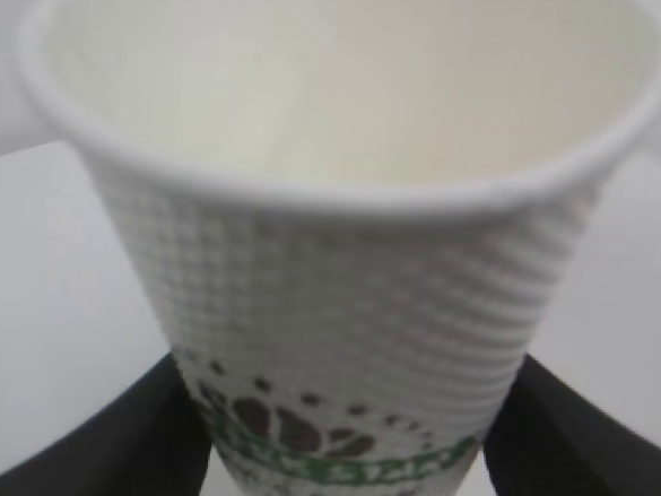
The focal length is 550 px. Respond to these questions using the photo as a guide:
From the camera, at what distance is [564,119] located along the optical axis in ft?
0.287

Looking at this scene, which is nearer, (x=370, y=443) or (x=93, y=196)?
(x=370, y=443)

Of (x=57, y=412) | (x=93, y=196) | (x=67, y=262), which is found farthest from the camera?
(x=93, y=196)

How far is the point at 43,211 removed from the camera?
307mm

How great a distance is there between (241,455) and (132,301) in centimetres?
18.8

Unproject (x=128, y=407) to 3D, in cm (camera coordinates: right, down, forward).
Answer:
(-3.2, 2.5, 9.0)

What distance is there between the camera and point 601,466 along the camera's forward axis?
73 millimetres

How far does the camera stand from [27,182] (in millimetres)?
326

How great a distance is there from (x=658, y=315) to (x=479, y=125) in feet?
0.675

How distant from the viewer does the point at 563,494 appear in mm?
80

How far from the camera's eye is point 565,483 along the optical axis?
0.079 meters

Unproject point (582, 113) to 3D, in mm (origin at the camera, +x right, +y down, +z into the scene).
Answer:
(39, -21, 86)

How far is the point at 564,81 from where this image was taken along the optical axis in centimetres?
8.5

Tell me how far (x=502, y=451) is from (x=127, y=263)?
0.720 ft

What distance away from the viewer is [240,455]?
0.089 metres

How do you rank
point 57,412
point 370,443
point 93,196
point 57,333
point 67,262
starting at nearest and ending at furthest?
point 370,443 < point 57,412 < point 57,333 < point 67,262 < point 93,196

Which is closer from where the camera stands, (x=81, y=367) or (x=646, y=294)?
(x=81, y=367)

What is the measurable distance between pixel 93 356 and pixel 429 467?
18.9 cm

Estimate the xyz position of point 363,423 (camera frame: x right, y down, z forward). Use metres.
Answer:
(0.004, 0.022, 0.071)

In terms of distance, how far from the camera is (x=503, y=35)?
8.7 centimetres

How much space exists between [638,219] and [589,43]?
25.9 centimetres

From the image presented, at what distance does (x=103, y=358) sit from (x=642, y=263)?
0.843ft

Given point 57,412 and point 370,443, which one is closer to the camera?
point 370,443
